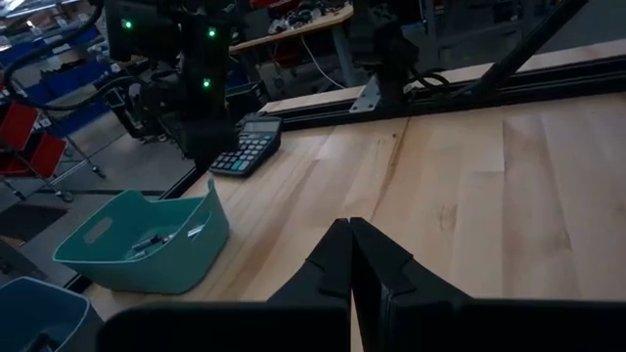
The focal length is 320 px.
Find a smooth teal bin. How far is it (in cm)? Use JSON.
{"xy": [133, 219], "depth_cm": 50.1}
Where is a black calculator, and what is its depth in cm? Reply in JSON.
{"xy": [238, 162], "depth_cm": 58.6}
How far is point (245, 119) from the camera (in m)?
0.694
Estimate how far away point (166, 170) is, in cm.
307.3
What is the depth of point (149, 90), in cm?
35.6
